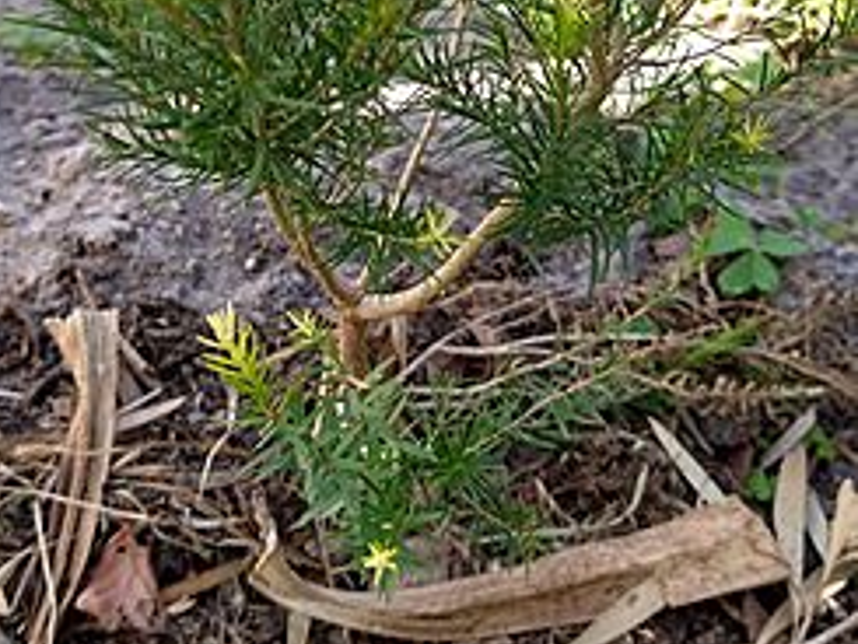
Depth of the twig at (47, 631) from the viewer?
32.6 inches

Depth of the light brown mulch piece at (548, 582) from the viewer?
33.0 inches

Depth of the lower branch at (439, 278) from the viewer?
30.9 inches

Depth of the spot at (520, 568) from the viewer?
33.1 inches

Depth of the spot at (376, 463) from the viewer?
29.4 inches

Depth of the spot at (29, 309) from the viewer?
36.9 inches

